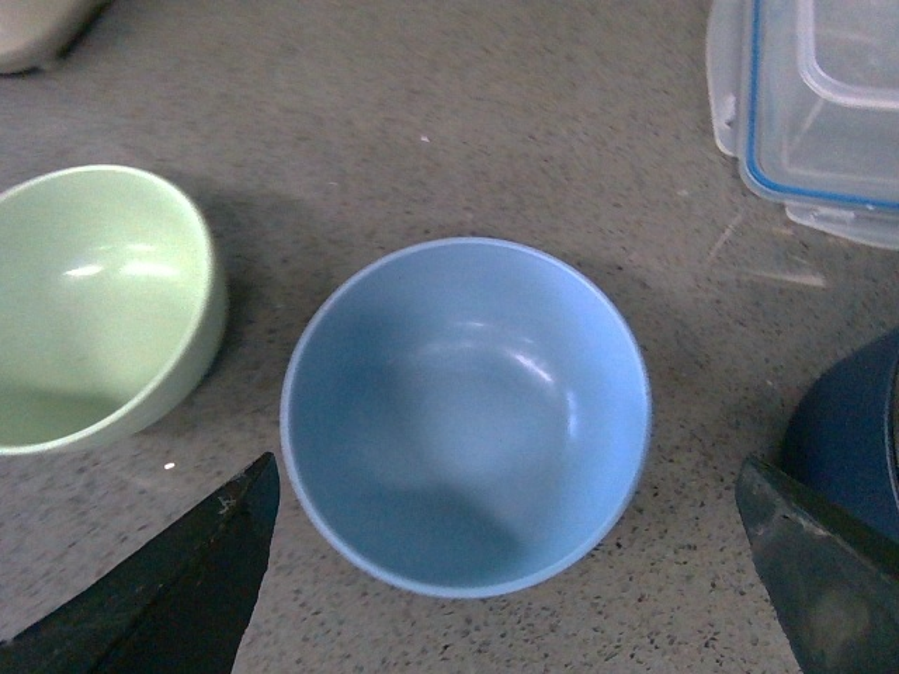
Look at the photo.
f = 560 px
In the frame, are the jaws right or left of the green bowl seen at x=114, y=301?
right
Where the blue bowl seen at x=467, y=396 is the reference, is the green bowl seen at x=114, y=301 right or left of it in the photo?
left
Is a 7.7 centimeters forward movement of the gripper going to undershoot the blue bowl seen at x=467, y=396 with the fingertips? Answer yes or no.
Yes.
